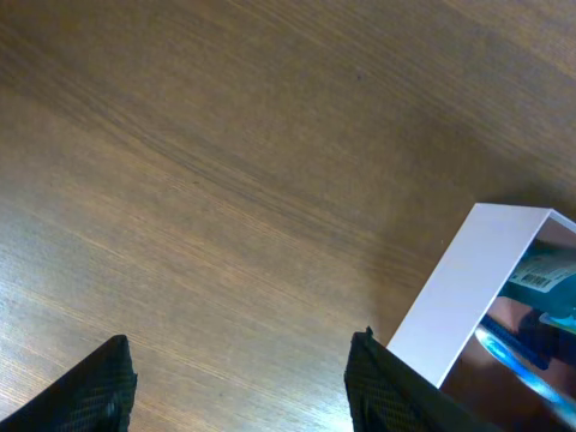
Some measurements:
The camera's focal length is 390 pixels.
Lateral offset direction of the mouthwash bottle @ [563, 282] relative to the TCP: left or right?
Right
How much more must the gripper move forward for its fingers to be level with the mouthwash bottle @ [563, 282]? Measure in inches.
Approximately 7.4 in
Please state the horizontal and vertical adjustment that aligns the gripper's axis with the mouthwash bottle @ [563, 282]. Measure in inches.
10.2 in to the right and 4.5 in down
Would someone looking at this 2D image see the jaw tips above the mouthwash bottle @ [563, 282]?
No
